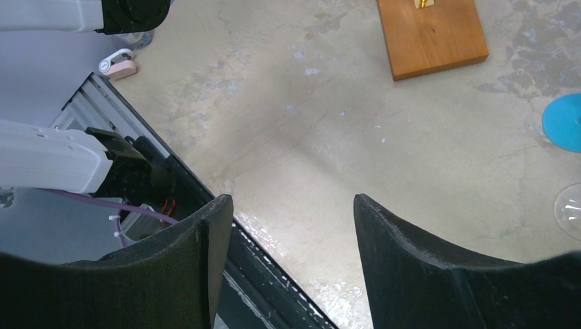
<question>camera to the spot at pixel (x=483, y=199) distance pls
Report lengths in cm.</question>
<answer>37.1 centimeters.</answer>
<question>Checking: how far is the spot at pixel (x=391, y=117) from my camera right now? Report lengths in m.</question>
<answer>0.418 meters.</answer>
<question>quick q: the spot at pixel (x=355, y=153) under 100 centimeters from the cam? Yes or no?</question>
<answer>Yes.</answer>
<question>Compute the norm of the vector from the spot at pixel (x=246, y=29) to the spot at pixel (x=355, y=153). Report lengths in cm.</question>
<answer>28.9 centimeters.</answer>
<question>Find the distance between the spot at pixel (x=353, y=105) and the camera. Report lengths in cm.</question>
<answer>43.6 centimeters.</answer>
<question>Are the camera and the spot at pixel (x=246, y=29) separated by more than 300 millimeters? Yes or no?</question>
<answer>Yes.</answer>
